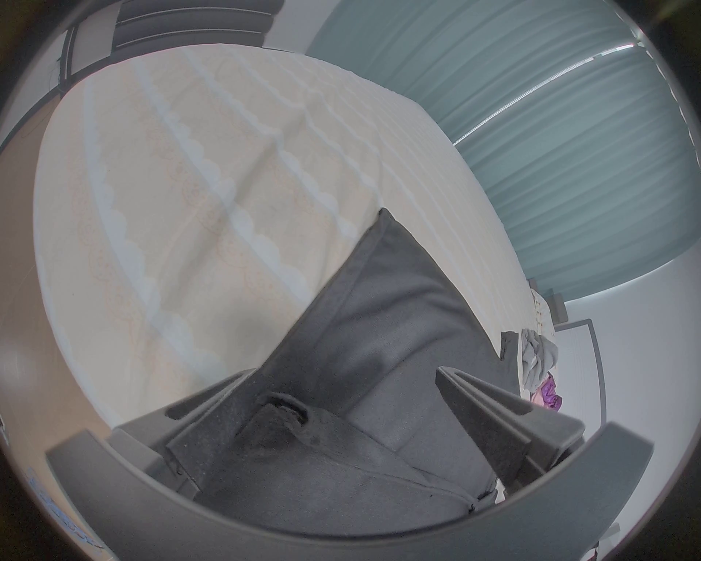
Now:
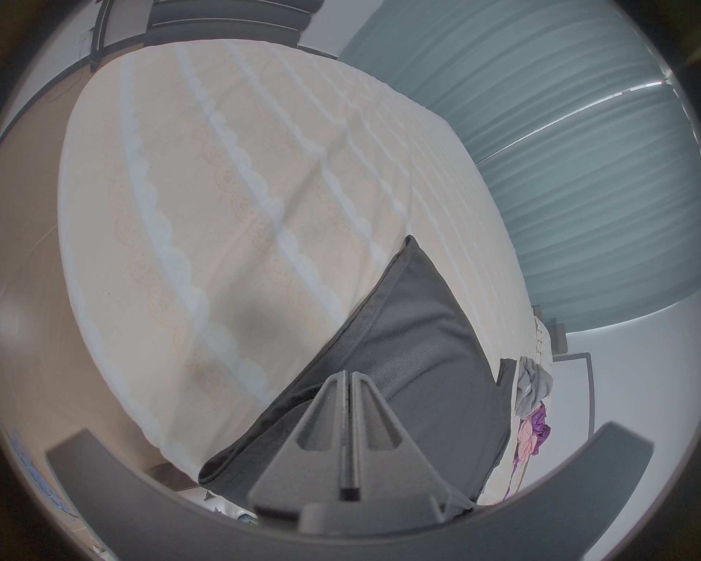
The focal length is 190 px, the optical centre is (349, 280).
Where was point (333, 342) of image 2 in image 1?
[301, 324]
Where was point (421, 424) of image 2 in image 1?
[419, 409]
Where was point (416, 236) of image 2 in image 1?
[389, 209]
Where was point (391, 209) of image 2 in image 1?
[359, 184]
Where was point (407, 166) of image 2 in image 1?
[375, 143]
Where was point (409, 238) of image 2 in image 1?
[381, 210]
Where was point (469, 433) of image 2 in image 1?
hidden
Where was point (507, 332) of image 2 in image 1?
[505, 305]
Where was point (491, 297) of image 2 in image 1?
[483, 270]
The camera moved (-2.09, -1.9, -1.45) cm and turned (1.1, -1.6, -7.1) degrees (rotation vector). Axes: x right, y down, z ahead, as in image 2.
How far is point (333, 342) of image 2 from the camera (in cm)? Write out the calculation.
In image 1: (301, 324)
Lens distortion: small
With the camera's turn undone = (301, 324) rotated by (-1.1, 1.6, 7.1) degrees = (301, 322)
Parallax in x = 301 − 333 = -32 px
Pixels from centre = 301 − 349 = -48 px
Depth = (focal length × move right − pixels from centre × move ahead) / parallax = (190 × (-2.09) − (-48) × (-1.45)) / (-32) = (-397.1 − 69.6) / (-32) = -466.7 / (-32) = 14.6 cm
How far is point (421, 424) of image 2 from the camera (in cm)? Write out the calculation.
In image 1: (419, 409)
Lens distortion: too large to triangulate
Depth by eye ≈ 17.0 cm
